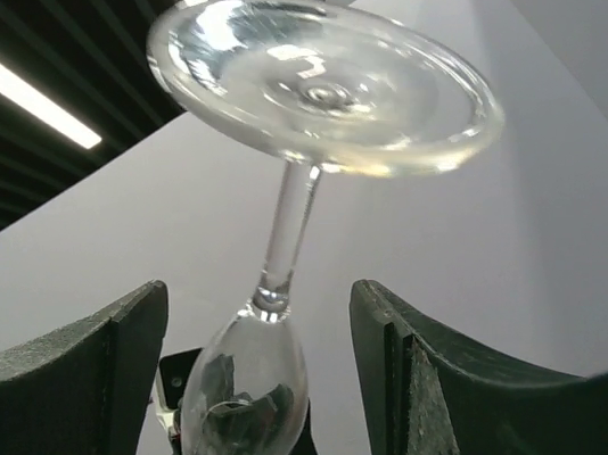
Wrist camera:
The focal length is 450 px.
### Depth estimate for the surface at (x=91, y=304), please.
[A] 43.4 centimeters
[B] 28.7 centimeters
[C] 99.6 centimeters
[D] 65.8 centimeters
[D]

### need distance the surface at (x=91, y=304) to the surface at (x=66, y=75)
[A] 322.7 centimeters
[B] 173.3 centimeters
[B]

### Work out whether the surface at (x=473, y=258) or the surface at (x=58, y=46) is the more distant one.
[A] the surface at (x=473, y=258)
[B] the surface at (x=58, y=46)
[B]

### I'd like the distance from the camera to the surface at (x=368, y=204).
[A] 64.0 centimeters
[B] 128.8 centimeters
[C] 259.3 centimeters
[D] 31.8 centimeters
[A]

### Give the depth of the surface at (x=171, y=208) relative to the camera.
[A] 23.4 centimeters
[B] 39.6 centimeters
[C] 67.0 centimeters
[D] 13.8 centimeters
[C]

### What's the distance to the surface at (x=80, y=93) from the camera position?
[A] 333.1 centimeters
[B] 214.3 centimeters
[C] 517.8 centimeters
[B]

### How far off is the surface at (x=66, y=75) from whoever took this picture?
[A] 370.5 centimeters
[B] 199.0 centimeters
[B]

